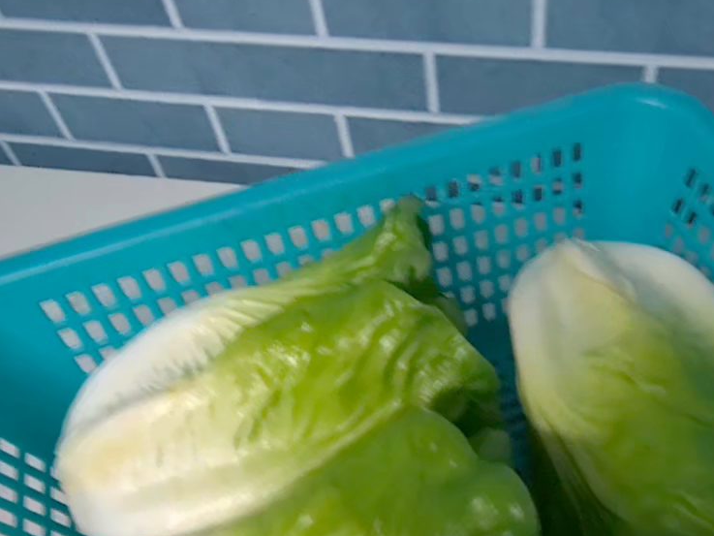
From the camera, how far is the surface at column 543, row 197? Answer in a sentence.
It's about 0.322 m away.

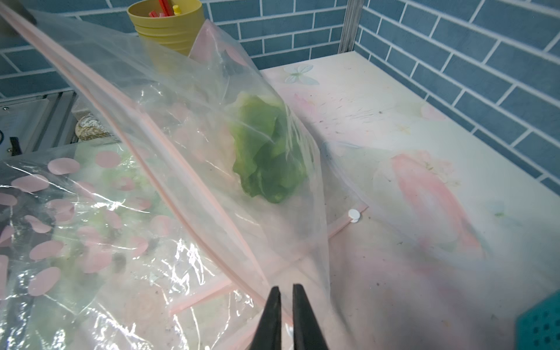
From the camera, how far is the surface at column 274, row 74? Answer in a sentence.
It's about 0.533 m away.

